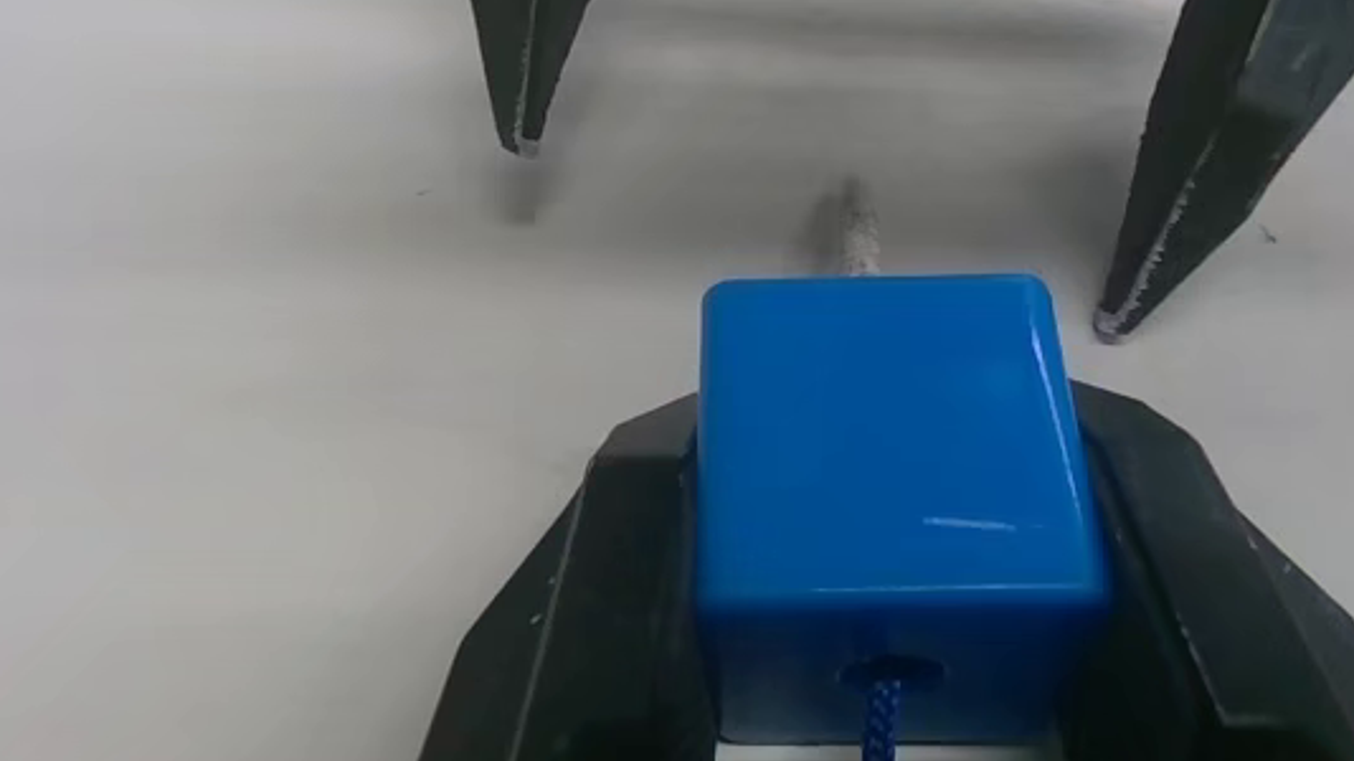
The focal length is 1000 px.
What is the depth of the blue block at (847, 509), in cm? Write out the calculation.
Actual span ~ 2.8 cm
Endpoints: (698, 509), (1094, 509)
Span in pixels = 1094 - 698 = 396 px
Distance from the camera = focal length * actual span / span in pixels = 1000 * 2.8 / 396 = 7.1 cm
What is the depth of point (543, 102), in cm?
11.6
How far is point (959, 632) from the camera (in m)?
0.069
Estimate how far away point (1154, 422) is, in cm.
7.9
